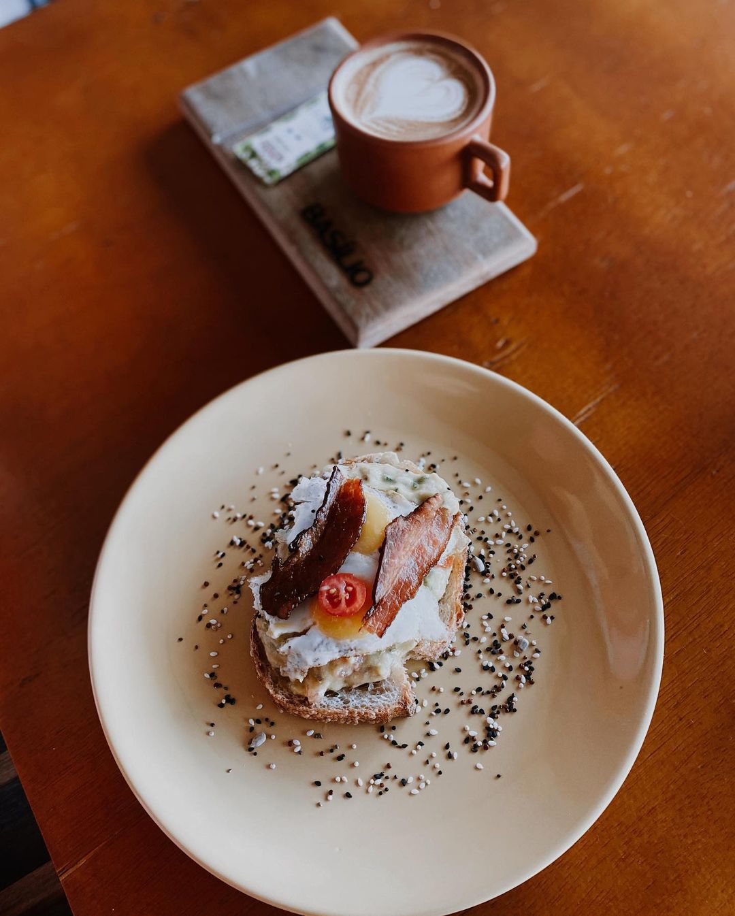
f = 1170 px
**Question:** does the terracotta coffee mug sit further than 1.3 m away from the lens
A: No
B: Yes
**Answer:** A: No

**Question:** depth from camera for the wooden serving board
A: 0.644 m
B: 1.141 m
C: 2.020 m
**Answer:** A: 0.644 m

**Question:** what's the real distance the spot at (116,233) to the wooden serving board located at (329,212)
A: 0.126 m
B: 0.262 m
C: 0.546 m
**Answer:** A: 0.126 m

**Question:** Guess how far the open-faced sandwich is from the lens.
A: 1.157 m
B: 0.344 m
C: 0.772 m
D: 0.515 m
**Answer:** D: 0.515 m

**Question:** Is distance camera to the spot at (116,233) smaller than 0.8 m?
A: No
B: Yes
**Answer:** B: Yes

